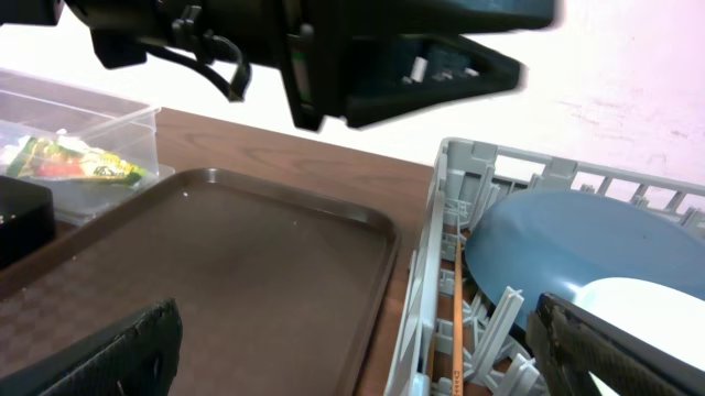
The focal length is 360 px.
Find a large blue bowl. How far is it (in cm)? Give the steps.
Position in the image: (556, 240)
Opposite edges: (469, 268), (688, 233)
Size in pixels = √((688 - 469)² + (268 - 233)²) = 222 px
True size ≈ 17.9 cm
Distance = focal length · true size / size in pixels = 360 · 17.9 / 222 = 29.0 cm
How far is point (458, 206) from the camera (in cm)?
47.3
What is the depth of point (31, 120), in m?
0.50
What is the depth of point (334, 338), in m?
0.29
